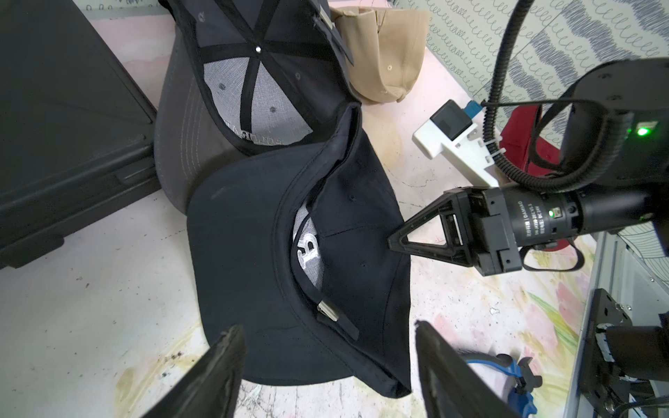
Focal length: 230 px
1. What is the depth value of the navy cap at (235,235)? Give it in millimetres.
Approx. 197 millimetres
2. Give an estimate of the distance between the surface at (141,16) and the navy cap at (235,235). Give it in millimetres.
Approx. 321 millimetres
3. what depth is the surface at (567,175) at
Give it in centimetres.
Approx. 18.7 centimetres
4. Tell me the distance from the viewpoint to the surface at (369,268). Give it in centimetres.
Approx. 25.8 centimetres
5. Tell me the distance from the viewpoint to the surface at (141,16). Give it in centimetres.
Approx. 30.5 centimetres
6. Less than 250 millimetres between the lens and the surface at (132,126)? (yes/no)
Yes
